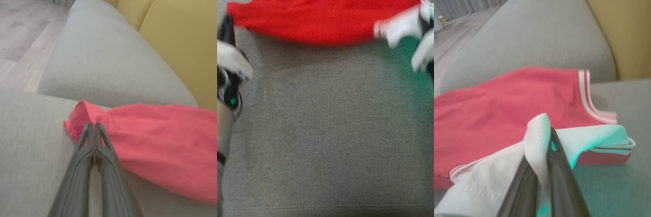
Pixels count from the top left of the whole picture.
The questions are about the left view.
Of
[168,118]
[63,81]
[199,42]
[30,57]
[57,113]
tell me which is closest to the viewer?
[57,113]

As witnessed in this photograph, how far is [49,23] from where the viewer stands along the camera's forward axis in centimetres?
183.4

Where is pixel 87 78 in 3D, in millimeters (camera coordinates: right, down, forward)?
(-61, -88, 426)

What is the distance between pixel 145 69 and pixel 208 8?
18.73 inches

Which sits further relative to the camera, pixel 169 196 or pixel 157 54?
pixel 157 54

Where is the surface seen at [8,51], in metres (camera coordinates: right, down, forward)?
(-0.753, -0.437, 1.044)

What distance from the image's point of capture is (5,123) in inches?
7.61

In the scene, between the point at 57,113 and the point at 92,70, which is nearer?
the point at 57,113

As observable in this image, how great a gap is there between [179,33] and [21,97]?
0.877m

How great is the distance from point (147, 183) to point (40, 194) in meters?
0.133

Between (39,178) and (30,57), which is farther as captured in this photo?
(30,57)

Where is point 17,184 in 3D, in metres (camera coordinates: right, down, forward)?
(-0.095, 0.080, 0.140)

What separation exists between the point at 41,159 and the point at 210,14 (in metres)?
0.872

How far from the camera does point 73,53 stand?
0.499 m

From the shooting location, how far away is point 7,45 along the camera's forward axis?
1.097 meters

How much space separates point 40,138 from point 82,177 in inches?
6.00

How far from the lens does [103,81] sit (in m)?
0.439

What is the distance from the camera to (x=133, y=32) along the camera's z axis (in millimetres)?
1079

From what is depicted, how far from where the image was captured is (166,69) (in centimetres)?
67.7

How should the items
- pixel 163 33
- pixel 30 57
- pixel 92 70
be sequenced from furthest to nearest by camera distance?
pixel 30 57, pixel 163 33, pixel 92 70

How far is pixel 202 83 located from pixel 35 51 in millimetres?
1186

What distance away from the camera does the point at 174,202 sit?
186 mm

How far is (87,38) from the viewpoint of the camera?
24.83 inches
